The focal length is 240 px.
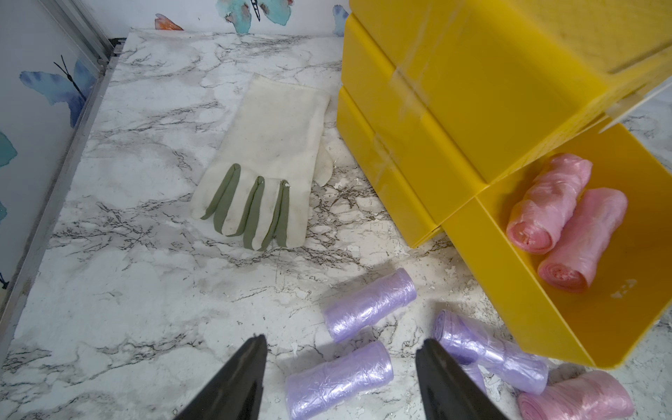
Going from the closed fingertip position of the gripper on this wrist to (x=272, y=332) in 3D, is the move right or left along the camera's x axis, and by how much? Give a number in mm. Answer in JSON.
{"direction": "left", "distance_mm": 72}

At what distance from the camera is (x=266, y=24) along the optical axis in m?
0.428

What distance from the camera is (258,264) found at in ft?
0.917

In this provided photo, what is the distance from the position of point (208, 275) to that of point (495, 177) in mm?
293

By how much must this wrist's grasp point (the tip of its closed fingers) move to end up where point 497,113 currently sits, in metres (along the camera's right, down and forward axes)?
(0.094, -0.106, 0.044)

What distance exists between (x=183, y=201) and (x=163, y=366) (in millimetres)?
172

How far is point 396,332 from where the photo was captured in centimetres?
26.7

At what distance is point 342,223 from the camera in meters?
0.309

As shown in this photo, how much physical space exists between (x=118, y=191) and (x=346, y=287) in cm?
31.0

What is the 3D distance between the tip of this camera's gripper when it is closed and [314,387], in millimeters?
156

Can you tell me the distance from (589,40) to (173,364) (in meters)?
0.384

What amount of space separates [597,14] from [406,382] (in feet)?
0.986

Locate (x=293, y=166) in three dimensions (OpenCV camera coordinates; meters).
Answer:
(-0.062, -0.061, 0.321)

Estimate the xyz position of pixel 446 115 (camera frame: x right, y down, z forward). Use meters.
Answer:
(0.078, -0.067, 0.171)

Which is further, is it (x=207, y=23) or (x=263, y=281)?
(x=207, y=23)

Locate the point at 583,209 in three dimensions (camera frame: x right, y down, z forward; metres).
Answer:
(0.237, -0.005, 0.227)

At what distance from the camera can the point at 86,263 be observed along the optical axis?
26.5 centimetres

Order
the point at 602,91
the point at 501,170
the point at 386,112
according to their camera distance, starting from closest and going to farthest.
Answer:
the point at 602,91
the point at 501,170
the point at 386,112

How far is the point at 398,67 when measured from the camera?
19.2 centimetres

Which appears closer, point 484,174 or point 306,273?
point 484,174

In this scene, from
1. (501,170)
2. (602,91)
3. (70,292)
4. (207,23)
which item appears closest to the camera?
(602,91)

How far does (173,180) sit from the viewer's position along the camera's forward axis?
0.310 meters

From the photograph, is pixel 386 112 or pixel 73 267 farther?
pixel 73 267

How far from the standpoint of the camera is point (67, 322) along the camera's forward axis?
244 mm

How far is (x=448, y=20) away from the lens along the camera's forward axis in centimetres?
14.2

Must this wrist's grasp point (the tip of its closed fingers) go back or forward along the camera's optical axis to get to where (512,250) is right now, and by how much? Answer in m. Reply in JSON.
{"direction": "forward", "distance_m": 0.075}

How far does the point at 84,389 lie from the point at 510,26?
16.76 inches
